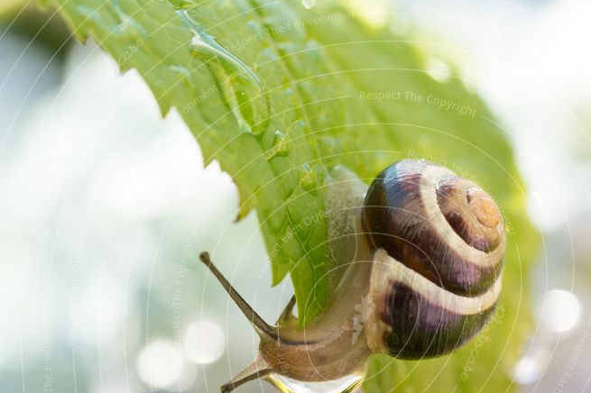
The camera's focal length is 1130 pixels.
### what depth is the hanging water drop at
123 millimetres

